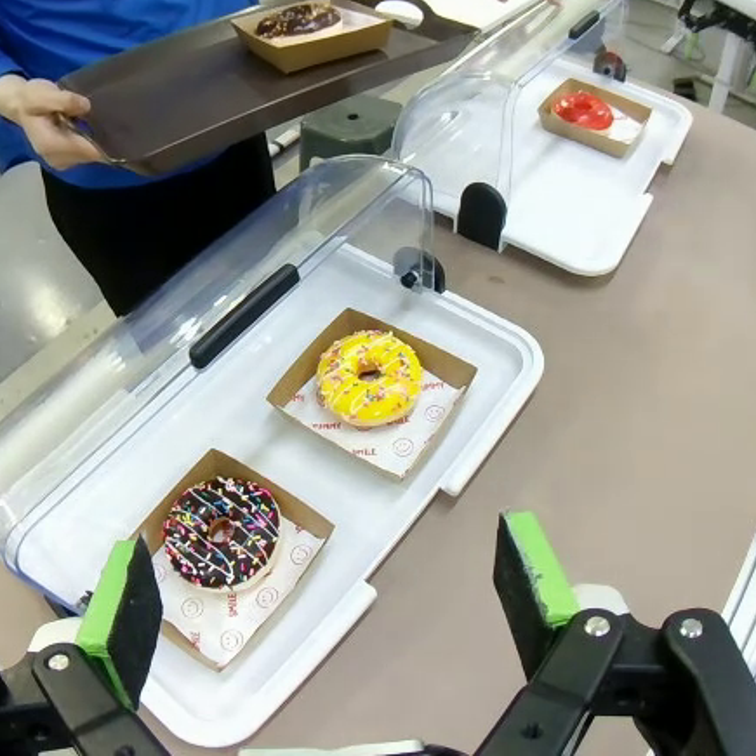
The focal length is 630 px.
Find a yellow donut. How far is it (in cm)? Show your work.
Position in the image: (369, 372)
Endpoints: (317, 378), (421, 378)
Apparent span = 421 - 317 = 104 px
Real span ≈ 9.1 cm
Distance = focal length * real span / apparent span = 630 * 9.1 / 104 = 55.1 cm
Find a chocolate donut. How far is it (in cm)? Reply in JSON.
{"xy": [305, 18], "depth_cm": 60.5}
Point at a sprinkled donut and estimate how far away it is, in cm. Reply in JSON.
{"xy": [223, 522], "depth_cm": 46.7}
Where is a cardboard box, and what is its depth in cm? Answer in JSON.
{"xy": [598, 139], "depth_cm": 75.1}
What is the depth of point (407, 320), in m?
0.608
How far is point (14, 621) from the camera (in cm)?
47.5
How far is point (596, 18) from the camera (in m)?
0.627
